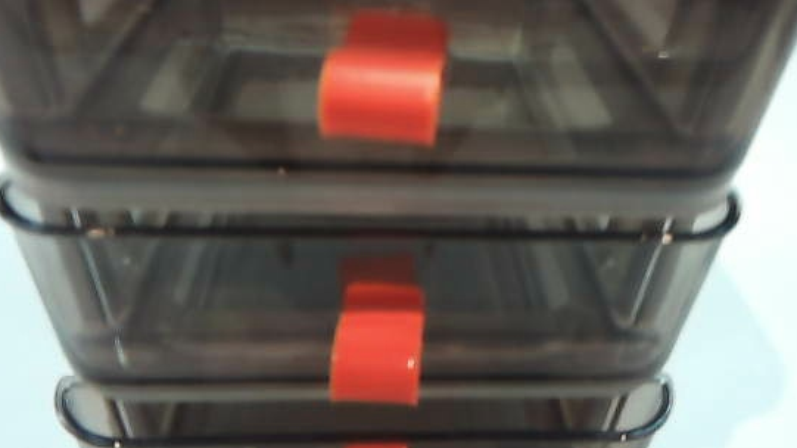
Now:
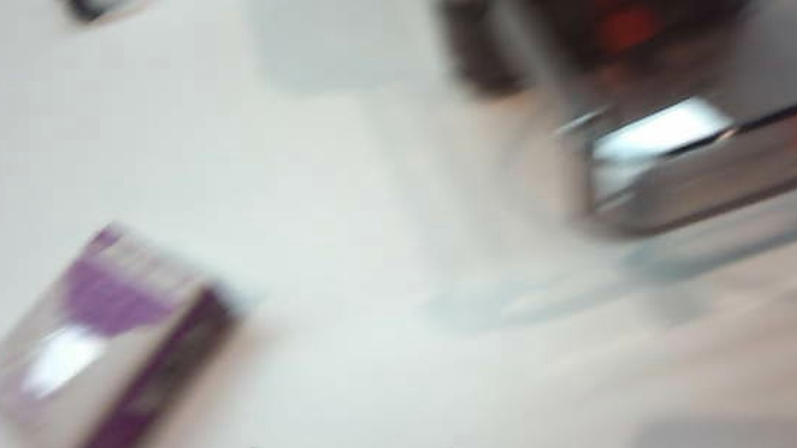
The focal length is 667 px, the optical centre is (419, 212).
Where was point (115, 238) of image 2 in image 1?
out of view
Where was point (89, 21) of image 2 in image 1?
out of view
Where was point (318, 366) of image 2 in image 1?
out of view
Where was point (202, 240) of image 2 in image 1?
out of view
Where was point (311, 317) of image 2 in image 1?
out of view
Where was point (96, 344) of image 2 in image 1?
out of view
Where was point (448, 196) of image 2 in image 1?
out of view
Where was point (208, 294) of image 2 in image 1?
out of view
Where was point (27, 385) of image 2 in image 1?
out of view
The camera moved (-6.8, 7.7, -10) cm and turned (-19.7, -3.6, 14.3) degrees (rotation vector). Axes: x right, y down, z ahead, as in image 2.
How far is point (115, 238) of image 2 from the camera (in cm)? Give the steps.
In image 1: out of view, so can't triangulate
Depth ≈ 24.5 cm
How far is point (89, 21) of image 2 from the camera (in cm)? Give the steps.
In image 1: out of view, so can't triangulate
Depth ≈ 37.2 cm
